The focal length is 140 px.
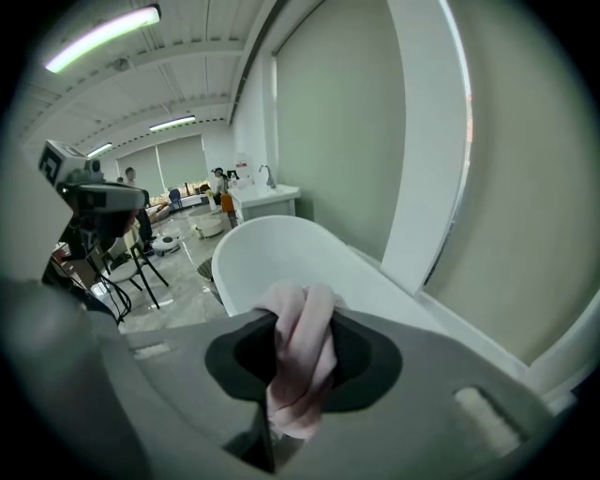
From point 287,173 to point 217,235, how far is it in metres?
1.703

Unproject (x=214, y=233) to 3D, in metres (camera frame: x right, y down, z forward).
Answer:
(-1.573, -0.023, 2.262)

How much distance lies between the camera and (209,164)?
4.315m

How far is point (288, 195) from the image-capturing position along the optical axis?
3.811 ft

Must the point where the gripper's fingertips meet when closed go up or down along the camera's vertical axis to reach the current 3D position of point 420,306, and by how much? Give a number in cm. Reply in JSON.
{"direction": "down", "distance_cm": 23.8}

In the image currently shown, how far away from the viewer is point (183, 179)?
4.107 metres

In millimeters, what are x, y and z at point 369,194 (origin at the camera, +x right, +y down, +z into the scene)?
(390, -239, 774)

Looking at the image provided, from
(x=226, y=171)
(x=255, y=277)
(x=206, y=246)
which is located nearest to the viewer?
(x=255, y=277)

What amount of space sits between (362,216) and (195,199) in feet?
19.270

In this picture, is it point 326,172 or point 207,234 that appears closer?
point 326,172

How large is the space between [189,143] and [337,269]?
6204 millimetres

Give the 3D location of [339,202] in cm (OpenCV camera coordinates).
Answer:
(26.7, -23.6, 100.8)

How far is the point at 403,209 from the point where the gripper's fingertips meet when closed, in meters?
0.574

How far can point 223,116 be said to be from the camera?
364.7 cm

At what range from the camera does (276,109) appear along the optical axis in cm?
140.5

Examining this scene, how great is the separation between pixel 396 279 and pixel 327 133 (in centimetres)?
103.4

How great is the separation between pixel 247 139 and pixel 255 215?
2180 millimetres

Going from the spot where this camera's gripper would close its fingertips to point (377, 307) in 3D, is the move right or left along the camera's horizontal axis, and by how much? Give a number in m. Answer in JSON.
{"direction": "right", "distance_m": 0.364}

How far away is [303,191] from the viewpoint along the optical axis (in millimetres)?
1400

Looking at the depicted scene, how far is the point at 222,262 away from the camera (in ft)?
2.168

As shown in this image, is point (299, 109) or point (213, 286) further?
point (299, 109)

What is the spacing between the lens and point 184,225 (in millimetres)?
2903

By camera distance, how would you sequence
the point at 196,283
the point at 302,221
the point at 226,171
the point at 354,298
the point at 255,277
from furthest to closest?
the point at 226,171 > the point at 196,283 > the point at 302,221 > the point at 255,277 > the point at 354,298

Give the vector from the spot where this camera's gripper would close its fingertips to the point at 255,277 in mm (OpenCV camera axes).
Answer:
(-288, 205, 723)

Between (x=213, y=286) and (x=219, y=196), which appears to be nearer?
(x=213, y=286)

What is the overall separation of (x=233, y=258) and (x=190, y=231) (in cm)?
274.0

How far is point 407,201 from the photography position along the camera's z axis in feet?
1.528
